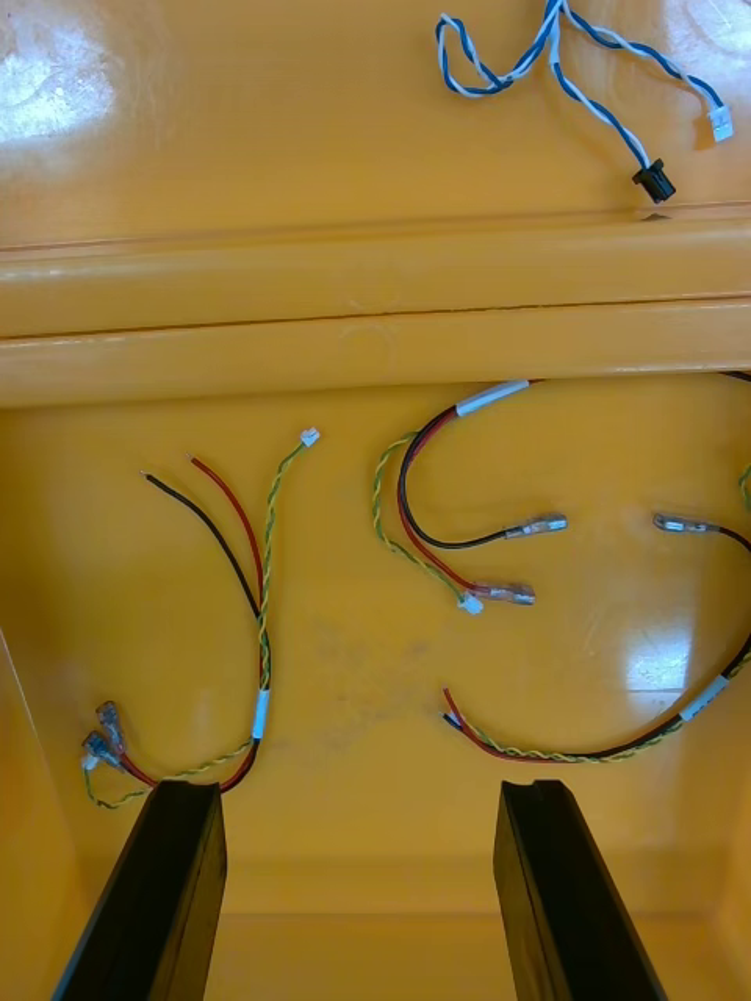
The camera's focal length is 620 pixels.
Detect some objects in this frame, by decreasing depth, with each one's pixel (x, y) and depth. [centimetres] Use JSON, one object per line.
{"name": "red and black wire harness", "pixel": [114, 753], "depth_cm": 26.0}
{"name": "blue and white twisted cable", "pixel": [651, 177], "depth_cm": 17.0}

